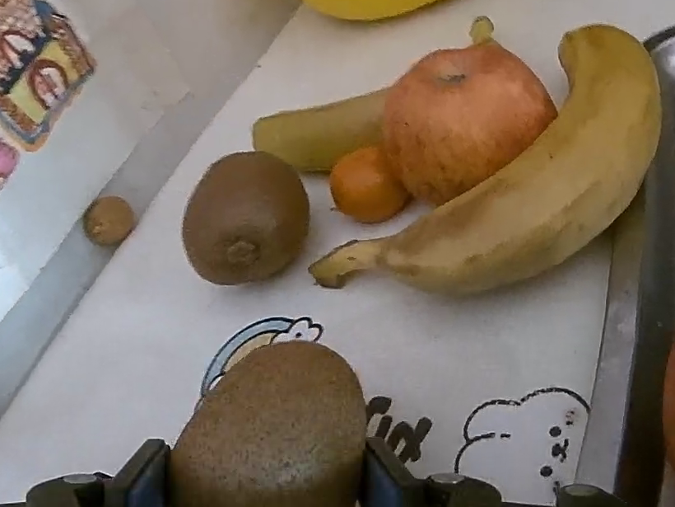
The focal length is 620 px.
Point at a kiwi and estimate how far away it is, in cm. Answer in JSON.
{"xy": [263, 471], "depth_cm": 11.9}
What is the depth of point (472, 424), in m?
0.172
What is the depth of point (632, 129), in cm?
16.1
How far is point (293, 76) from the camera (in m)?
0.397
